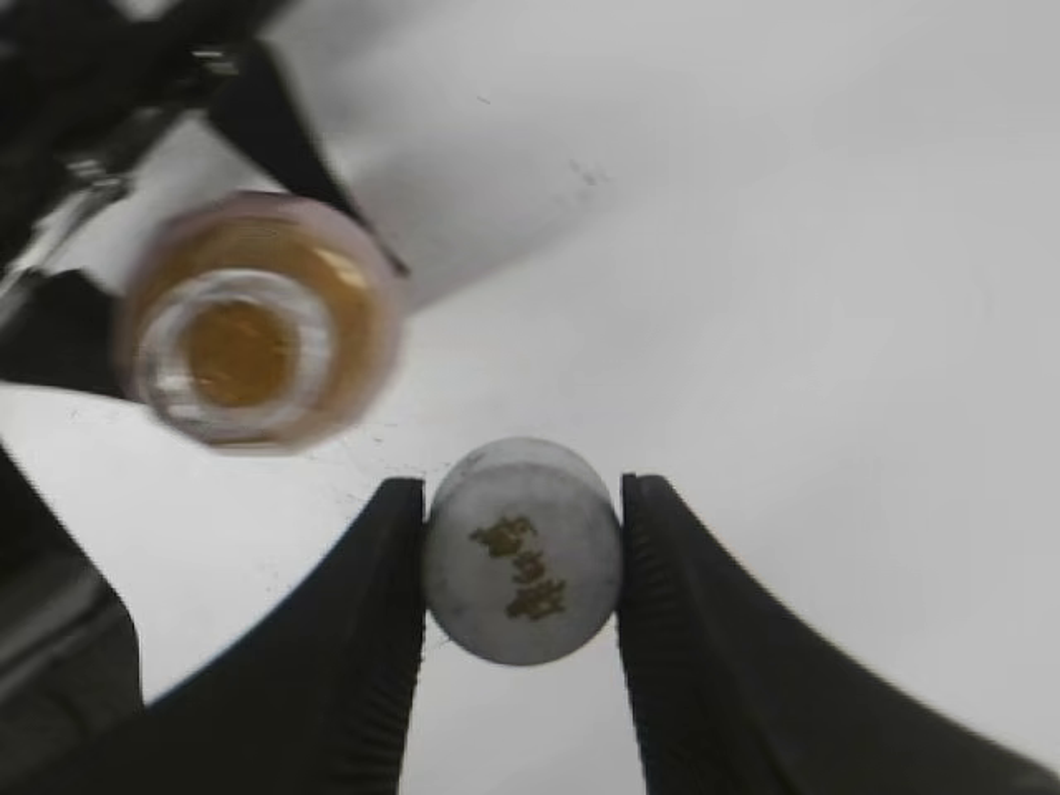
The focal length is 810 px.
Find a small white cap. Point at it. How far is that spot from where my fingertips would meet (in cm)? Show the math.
Where the fingertips would meet: at (526, 537), depth: about 12.1 cm
Small white cap: at (522, 550), depth: about 11.2 cm
Forward = object depth - fingertip depth = 11.2 - 12.1 = -0.9 cm
Right of the fingertips: about 0.0 cm
Down from the fingertips: about 0.0 cm
Distance = sqrt(forward^2 + right^2 + down^2) = sqrt((-0.9)^2 + 0.0^2 + 0.0^2) = 0.9 cm
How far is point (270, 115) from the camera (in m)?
0.22
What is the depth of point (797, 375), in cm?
39.3
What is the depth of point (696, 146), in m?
0.37
